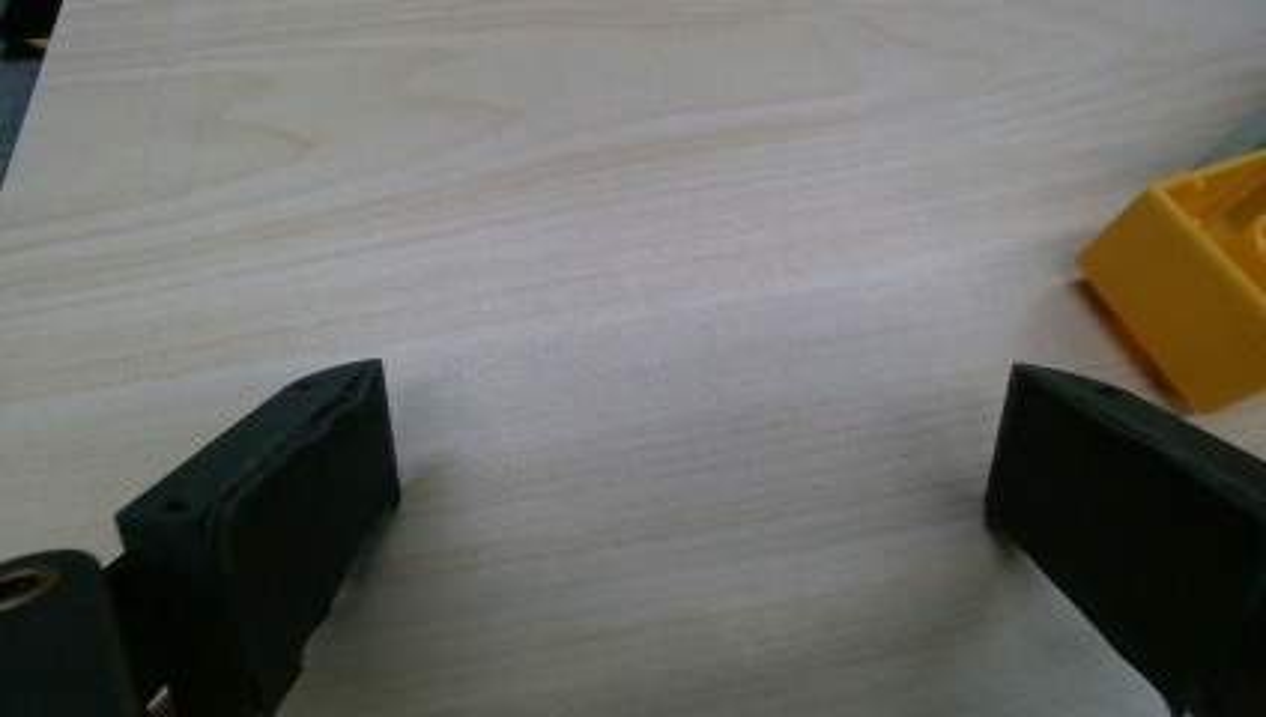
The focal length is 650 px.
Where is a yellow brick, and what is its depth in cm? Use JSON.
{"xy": [1186, 276], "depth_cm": 9.5}
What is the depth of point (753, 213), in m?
0.123
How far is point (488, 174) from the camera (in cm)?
12.8
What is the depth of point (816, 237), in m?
0.120
